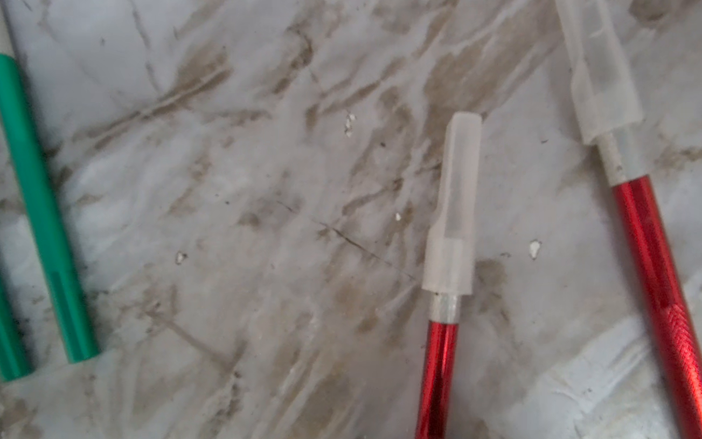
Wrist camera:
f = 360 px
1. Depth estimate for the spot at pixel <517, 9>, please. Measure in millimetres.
94 mm from the camera.
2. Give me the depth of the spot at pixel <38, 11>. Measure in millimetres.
The camera is 139 mm from the spot at pixel <38, 11>.
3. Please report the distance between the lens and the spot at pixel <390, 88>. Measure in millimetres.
Close to 102 mm.
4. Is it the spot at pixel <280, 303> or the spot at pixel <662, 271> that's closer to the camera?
Going with the spot at pixel <662, 271>.
